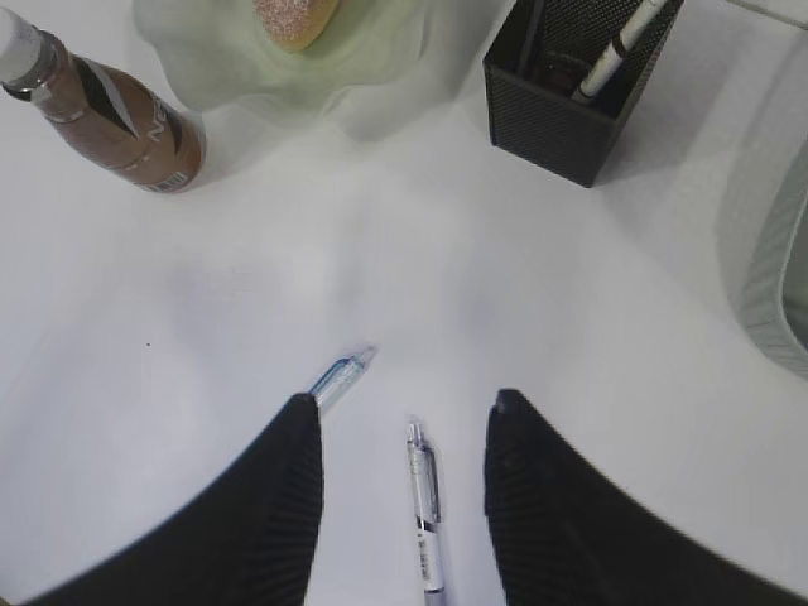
how far from the grey pen located at <419, 448> are the gripper tips right now
Give it in cm. A rough figure will do. Just the number. 27
Operator question: how far should I jog the arm left/right and up/down to center on the holder located at <562, 135>? Give it in cm. A rough figure will do. right 9, up 0
What distance separates the holder located at <562, 135> from the camera? Give it in cm. A rough figure will do. Just the number. 34
